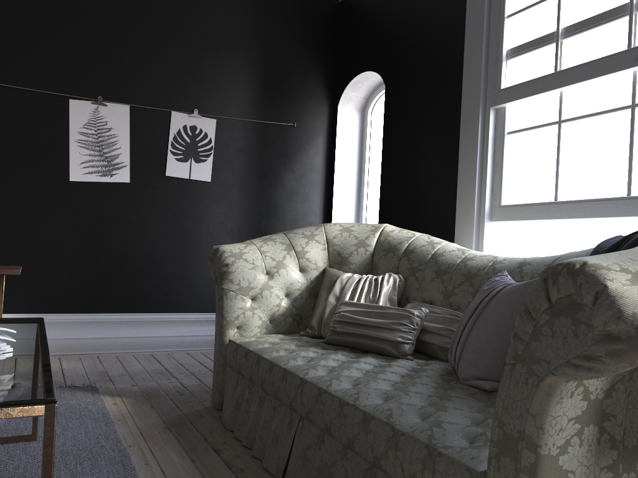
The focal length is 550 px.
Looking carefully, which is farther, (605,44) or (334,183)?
(334,183)

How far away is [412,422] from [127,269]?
3598 millimetres

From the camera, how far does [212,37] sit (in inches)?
196

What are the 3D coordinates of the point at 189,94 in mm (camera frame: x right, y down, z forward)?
(-1147, -1378, 4901)

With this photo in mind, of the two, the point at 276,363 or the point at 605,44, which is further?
the point at 605,44

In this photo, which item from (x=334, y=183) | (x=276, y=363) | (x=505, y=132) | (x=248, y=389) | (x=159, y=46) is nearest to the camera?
(x=276, y=363)

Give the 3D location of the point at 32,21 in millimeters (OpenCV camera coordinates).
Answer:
(-2244, -1790, 4321)

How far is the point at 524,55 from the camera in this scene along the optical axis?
3301mm

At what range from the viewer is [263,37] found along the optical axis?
5212 mm

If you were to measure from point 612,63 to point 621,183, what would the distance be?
605 millimetres

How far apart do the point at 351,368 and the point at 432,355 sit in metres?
0.52

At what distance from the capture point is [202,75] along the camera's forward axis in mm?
4951

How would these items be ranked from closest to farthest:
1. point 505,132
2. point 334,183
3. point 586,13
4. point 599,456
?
point 599,456 < point 586,13 < point 505,132 < point 334,183

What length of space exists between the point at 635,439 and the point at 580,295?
1.60 ft

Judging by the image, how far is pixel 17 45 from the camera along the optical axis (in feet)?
14.0

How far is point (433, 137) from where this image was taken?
13.6 ft

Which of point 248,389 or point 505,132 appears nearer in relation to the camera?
point 248,389

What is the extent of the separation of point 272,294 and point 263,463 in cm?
112

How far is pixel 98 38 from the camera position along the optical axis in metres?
4.54

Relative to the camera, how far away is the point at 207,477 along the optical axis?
2220 millimetres

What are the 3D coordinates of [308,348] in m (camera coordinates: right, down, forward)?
(-0.05, 0.48, 2.70)

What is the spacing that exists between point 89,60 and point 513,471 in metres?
4.52

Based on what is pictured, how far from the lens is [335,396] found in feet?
6.53
